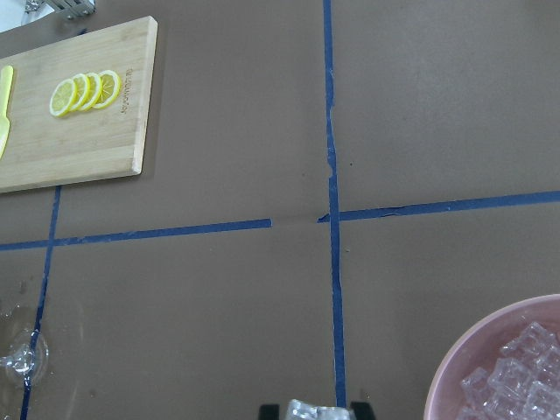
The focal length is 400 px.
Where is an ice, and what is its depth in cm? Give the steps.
Location: (510, 378)
Opposite edges: (504, 393), (519, 361)
Size in the image = sqrt((519 - 504)^2 + (393 - 361)^2) = 35 px
Actual size: about 2.7 cm
Depth = focal length * actual size / size in the image = 400 * 2.7 / 35 = 30.9 cm
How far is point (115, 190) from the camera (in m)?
0.55
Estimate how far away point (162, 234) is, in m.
0.50
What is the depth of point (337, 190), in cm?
44.1
